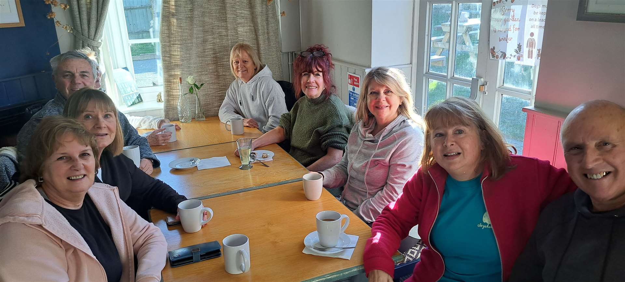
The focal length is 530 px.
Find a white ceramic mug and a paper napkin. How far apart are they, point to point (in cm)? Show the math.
White ceramic mug: at (236, 254), depth ≈ 138.3 cm
Paper napkin: at (338, 254), depth ≈ 146.6 cm
Difference in the image plane ≈ 27.1 cm
Depth difference = 146.6 - 138.3 = 8.3 cm
Total distance = √(difference in the image plane² + depth difference²) = √(27.1² + 8.3²) = 28.3 cm
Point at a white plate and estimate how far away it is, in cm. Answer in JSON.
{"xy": [315, 242], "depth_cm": 151.7}
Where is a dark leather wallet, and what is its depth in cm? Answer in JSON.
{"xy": [194, 253], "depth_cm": 146.3}
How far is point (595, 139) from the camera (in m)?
1.240
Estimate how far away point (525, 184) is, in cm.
145.9
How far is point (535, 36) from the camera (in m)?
2.171
